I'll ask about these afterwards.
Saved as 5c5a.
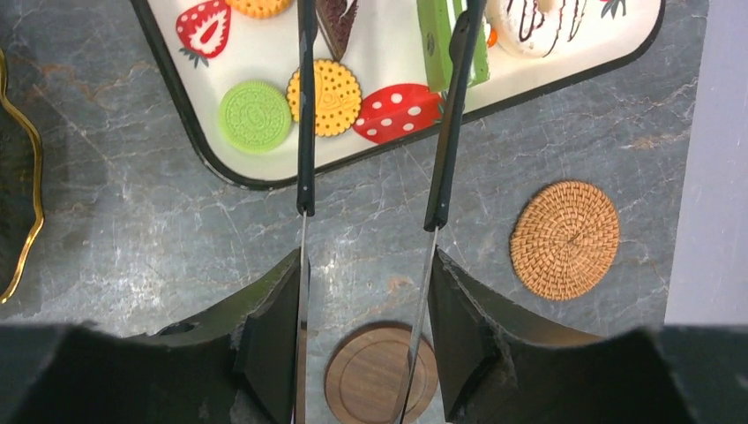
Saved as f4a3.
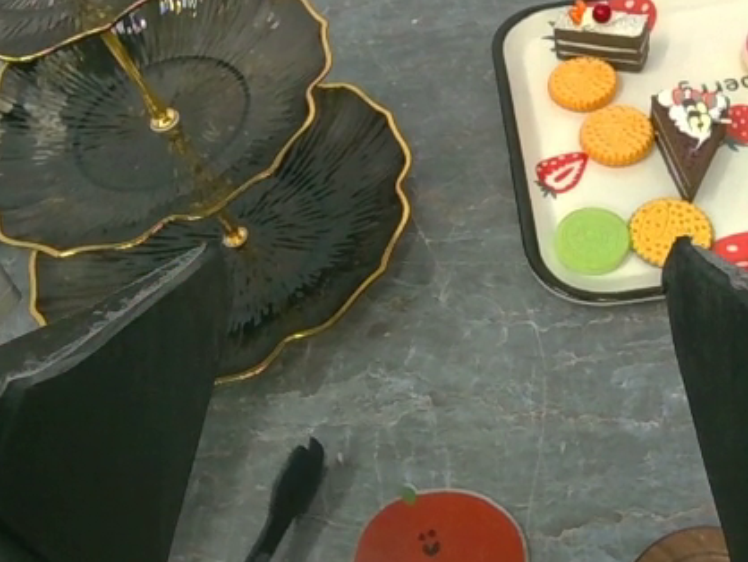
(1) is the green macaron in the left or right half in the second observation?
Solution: right
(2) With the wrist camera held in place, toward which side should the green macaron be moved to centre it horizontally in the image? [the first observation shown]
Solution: right
